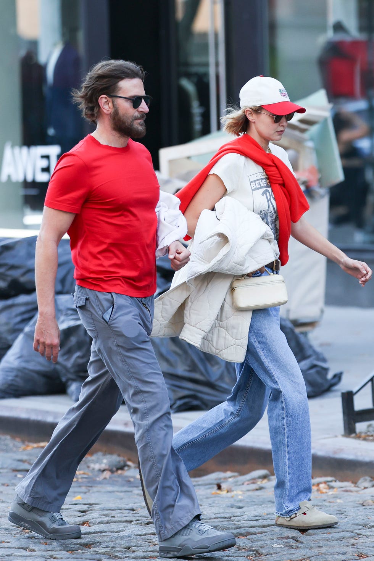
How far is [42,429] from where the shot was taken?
482 inches

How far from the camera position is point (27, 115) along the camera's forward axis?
2267cm

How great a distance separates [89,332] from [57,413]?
5.05 meters

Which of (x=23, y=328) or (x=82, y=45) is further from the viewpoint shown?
(x=82, y=45)

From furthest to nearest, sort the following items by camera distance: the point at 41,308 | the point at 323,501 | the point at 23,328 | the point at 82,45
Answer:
the point at 82,45 > the point at 23,328 > the point at 323,501 > the point at 41,308

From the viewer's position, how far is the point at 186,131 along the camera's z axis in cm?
2417

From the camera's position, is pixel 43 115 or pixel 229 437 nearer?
pixel 229 437

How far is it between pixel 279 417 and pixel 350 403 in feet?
10.2

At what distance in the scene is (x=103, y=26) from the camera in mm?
20562

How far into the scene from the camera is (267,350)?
746cm

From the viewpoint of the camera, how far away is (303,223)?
27.0 feet

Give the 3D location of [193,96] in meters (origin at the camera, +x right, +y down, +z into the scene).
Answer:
(0.08, -2.43, 24.11)

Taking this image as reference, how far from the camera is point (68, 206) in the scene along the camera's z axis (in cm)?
691

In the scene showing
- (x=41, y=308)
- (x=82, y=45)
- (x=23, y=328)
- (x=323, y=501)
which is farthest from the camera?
(x=82, y=45)

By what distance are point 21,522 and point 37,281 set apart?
1165mm

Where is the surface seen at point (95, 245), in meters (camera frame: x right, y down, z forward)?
(-0.36, -0.14, 7.10)

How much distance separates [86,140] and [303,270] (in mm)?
8536

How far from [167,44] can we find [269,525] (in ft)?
54.9

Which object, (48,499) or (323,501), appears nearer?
(48,499)

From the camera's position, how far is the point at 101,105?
7195mm

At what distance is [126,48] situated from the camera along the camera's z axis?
2302cm

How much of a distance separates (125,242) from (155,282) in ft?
1.27

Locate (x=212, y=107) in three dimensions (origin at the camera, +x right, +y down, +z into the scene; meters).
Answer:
(0.33, -2.25, 23.66)
